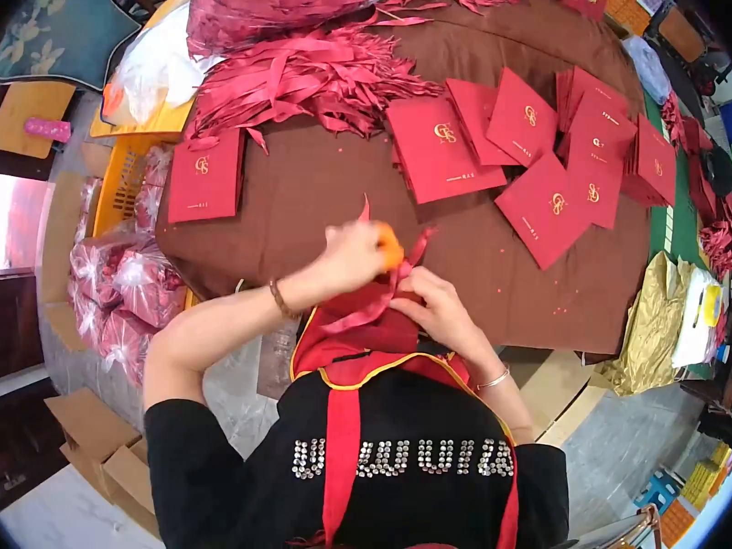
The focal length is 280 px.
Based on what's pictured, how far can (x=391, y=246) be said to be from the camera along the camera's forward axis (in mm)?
321

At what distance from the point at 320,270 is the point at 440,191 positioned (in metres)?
0.189

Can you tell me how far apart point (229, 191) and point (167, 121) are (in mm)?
362

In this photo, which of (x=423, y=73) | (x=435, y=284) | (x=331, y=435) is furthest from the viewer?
(x=423, y=73)

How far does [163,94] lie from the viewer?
43.9 centimetres

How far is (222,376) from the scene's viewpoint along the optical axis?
3.266ft

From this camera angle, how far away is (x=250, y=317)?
0.255m

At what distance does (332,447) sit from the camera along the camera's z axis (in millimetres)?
176

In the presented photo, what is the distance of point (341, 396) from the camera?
0.224 m

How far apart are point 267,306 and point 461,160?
0.304 m

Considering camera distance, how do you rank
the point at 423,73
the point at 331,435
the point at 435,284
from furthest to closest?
the point at 423,73
the point at 435,284
the point at 331,435

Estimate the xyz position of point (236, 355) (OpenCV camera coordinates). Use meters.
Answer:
(-0.491, 0.309, 0.961)

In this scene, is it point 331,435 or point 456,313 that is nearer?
point 331,435

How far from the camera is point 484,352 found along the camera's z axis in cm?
32.5

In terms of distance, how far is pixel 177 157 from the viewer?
382 mm

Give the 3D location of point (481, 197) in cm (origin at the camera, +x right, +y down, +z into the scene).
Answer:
(17.7, -11.9, 39.5)

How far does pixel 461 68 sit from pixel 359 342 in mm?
500

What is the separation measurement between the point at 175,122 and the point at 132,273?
1.168ft

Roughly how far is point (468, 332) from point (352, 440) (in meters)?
0.203

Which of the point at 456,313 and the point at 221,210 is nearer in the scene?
the point at 456,313

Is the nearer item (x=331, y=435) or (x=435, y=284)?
(x=331, y=435)

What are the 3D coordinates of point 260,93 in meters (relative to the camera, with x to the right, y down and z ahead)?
(-0.156, -0.272, 0.335)

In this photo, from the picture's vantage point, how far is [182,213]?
384 millimetres
